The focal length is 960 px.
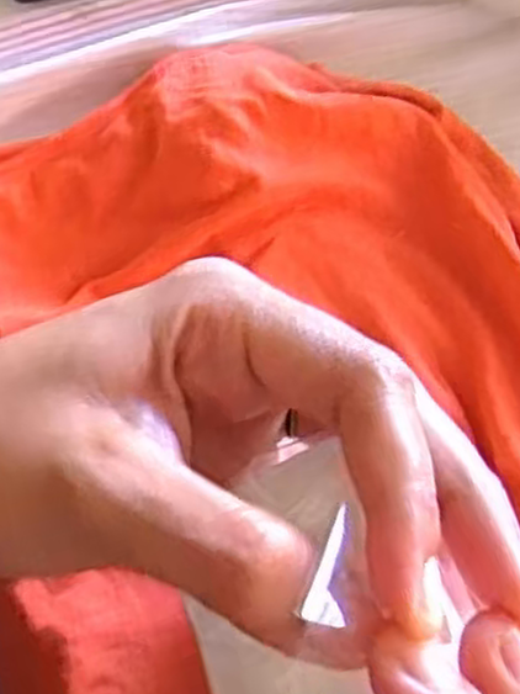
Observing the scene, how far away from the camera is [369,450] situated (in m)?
0.171

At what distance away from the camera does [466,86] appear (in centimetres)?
32.7

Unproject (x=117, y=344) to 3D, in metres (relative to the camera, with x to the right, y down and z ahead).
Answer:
(-0.029, -0.001, 0.195)

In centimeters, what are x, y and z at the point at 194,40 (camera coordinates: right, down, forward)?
(-2.2, -10.2, 30.9)

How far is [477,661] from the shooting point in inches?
6.68

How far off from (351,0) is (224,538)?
0.743 feet

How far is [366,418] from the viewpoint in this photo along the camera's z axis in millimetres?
173

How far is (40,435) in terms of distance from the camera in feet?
0.607

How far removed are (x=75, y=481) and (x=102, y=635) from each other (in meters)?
0.106

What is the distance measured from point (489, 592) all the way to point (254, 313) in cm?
6.7

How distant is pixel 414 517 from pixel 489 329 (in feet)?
0.463

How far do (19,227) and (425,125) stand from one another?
13.5 cm

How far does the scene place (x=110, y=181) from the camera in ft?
0.971

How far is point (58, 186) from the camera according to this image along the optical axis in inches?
11.76

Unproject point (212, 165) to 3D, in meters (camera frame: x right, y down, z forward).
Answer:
(-0.015, -0.056, 0.288)

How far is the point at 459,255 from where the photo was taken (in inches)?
11.83

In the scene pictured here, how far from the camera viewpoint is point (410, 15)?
0.327 metres
